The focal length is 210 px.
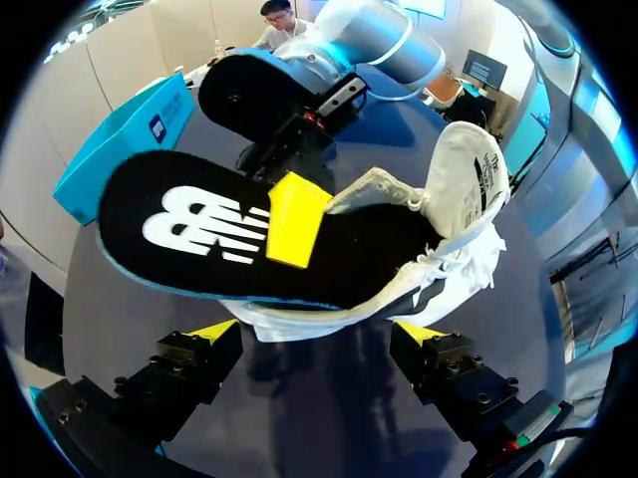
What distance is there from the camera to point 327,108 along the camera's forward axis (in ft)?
0.376

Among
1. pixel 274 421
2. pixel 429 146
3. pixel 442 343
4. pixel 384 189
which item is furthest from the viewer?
pixel 429 146

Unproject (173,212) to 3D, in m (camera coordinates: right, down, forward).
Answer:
(-0.054, -0.012, 0.066)

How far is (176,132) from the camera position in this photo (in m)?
0.366

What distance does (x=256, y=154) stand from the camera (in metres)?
0.153

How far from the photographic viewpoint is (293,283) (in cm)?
9.5

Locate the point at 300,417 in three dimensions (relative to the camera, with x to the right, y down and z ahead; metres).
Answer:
(-0.016, 0.165, 0.149)

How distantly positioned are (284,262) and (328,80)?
18.9 cm

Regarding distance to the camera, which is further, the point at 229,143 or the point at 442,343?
the point at 229,143

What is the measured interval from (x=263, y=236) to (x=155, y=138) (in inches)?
15.61

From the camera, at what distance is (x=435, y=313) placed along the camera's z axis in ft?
0.548

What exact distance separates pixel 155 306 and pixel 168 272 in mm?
215

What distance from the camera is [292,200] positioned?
0.301ft

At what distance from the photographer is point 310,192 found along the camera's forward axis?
0.315ft

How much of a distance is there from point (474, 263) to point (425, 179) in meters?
0.177

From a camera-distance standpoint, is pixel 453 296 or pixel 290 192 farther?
pixel 453 296

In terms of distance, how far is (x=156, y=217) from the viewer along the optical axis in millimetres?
60

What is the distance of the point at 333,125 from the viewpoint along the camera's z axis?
12.8cm

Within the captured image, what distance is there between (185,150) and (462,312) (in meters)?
0.537

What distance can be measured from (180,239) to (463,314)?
0.262m

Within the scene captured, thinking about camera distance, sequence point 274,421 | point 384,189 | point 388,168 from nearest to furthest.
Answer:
point 384,189 → point 274,421 → point 388,168

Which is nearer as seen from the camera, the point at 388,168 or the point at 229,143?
the point at 388,168

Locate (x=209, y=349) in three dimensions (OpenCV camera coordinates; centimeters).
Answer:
(-4.4, 4.3, 7.0)
